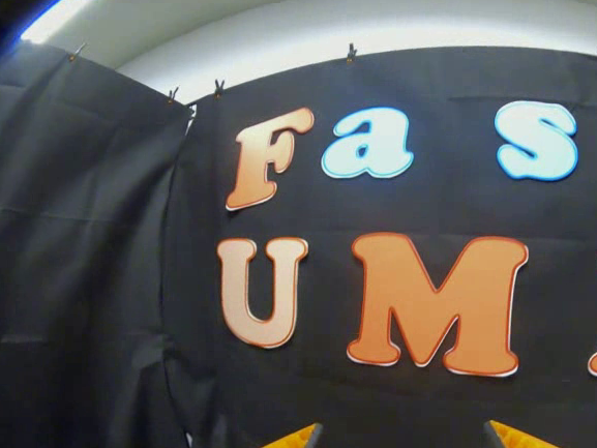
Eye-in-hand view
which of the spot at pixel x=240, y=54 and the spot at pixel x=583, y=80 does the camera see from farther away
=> spot at pixel x=240, y=54
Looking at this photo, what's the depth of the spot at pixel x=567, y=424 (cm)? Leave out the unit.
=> 39.0
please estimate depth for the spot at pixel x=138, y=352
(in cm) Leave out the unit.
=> 96.7
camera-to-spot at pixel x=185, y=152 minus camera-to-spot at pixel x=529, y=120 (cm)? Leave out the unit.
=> 62.2
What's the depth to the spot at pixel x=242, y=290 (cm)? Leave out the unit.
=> 93.6
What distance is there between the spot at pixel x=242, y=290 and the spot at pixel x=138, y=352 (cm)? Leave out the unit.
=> 46.2
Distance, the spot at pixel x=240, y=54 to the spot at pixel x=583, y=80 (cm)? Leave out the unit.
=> 154.7
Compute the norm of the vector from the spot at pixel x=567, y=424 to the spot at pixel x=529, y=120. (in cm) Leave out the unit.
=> 82.1
